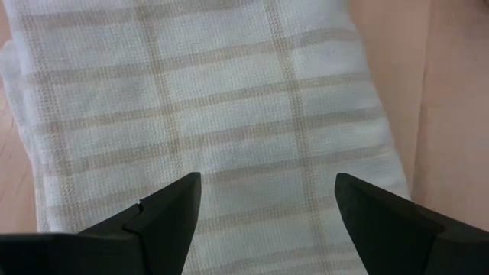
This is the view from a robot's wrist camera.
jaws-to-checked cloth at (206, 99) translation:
Left 3.0 centimeters, up 3.3 centimeters, forward 2.3 centimeters
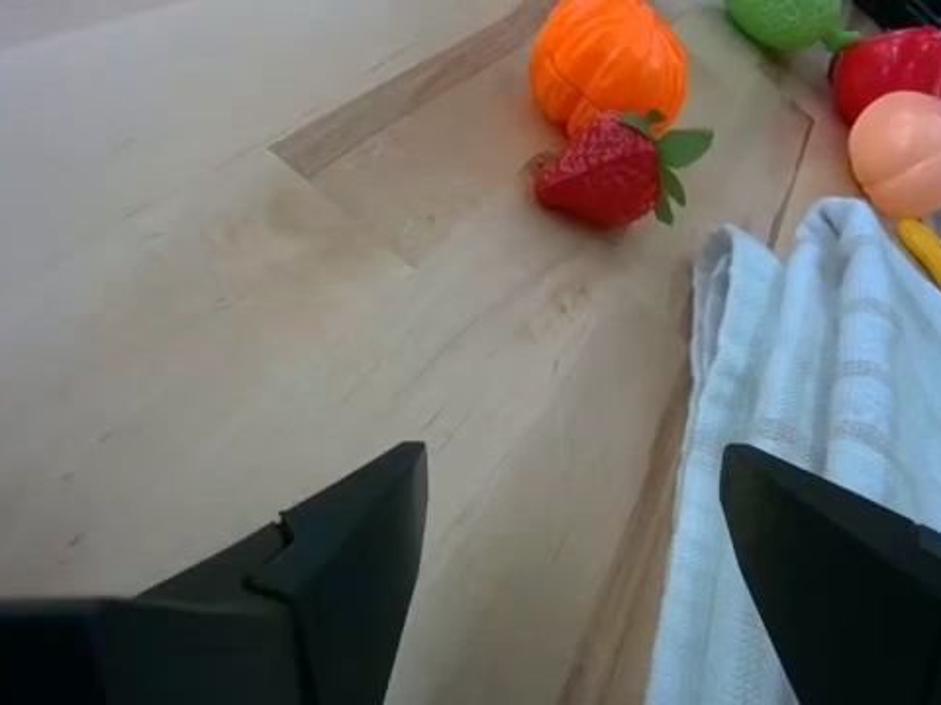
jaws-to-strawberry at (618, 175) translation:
Right 1.7 centimeters, up 4.3 centimeters, forward 8.5 centimeters
